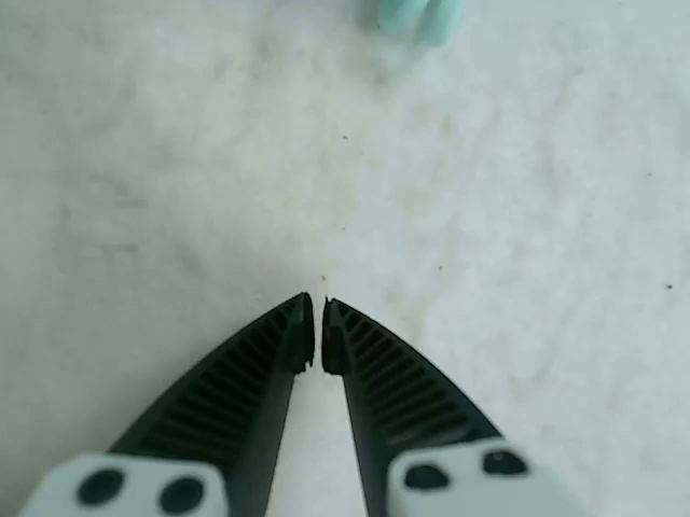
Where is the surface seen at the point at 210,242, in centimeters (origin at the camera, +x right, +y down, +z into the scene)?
(-5.0, -0.5, 16.6)

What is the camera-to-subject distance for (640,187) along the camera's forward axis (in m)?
0.197

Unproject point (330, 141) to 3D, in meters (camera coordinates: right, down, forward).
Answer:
(-0.009, -0.043, 0.176)

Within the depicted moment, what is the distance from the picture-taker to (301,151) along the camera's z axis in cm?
17.6

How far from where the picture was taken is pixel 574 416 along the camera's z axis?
0.627 feet

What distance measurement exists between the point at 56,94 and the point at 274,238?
0.276 feet

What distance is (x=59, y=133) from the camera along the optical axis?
0.506 ft

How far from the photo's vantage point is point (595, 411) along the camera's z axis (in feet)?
0.632

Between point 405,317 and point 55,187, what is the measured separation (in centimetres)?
12.6

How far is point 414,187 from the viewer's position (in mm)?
181

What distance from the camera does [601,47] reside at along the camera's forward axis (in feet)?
0.635

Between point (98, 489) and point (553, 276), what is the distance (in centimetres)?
16.7

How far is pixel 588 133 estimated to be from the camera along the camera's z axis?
7.61 inches

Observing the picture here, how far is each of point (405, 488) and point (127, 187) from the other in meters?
0.136

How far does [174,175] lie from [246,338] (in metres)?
0.076

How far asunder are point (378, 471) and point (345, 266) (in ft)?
0.318

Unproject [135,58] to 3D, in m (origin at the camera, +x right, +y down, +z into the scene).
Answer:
(-0.073, -0.066, 0.161)

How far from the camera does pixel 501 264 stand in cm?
18.7
